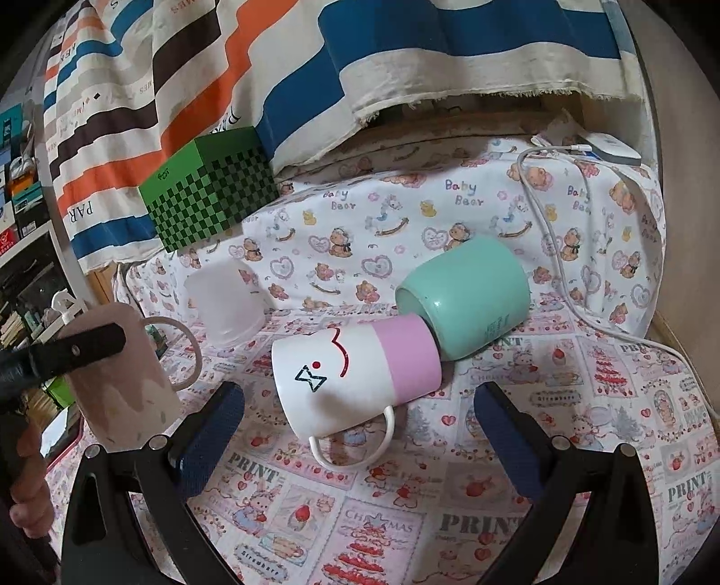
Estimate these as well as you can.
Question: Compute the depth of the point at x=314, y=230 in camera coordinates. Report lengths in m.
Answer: 0.309 m

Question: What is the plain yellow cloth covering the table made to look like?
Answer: It isn't plain yellow; it's printed pink and white.

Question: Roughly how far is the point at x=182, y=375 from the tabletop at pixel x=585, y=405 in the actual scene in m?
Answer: 0.455 m

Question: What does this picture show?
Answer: A gripper camera view shows several mugs and cups on a surface covered with a pink-and-white printed cloth, with a green box and striped fabric behind them.

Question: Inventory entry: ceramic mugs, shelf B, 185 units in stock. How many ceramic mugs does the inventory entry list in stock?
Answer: The entry lists 185 units in stock.

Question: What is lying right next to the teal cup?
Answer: A white and pinkish-purple mug is lying next to it.

